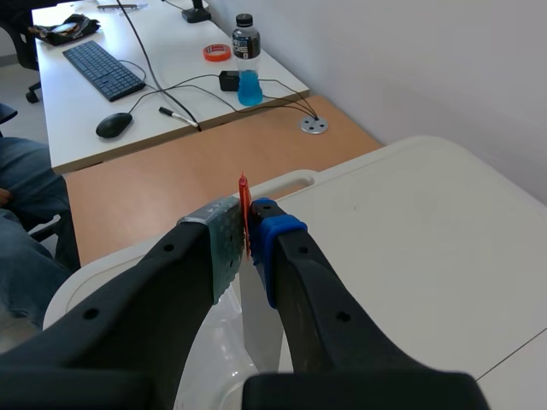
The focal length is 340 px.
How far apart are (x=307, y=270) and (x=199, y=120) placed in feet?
2.747

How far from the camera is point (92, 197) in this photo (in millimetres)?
700

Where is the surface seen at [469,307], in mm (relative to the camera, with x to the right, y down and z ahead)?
(184, 100, 318)

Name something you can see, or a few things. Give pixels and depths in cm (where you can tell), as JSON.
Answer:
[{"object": "beaker", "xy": [208, 345]}, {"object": "knife", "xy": [261, 329]}, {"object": "orange handle", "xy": [244, 213], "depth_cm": 12.8}]

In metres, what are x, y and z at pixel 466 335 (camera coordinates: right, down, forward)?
(0.170, 0.120, 0.300)

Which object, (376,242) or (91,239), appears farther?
(91,239)

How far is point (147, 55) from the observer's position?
1096mm

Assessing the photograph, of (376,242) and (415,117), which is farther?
(415,117)

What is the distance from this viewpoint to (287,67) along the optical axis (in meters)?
1.057

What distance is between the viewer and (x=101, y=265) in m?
0.344

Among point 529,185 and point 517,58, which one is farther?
point 529,185

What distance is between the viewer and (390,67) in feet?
2.281

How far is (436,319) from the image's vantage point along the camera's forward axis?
31.0 centimetres

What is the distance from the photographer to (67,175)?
2.502 feet

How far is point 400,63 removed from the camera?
670 mm

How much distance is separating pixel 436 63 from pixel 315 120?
0.338 metres

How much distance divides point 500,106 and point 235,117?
0.600m

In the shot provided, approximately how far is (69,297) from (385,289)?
306 millimetres
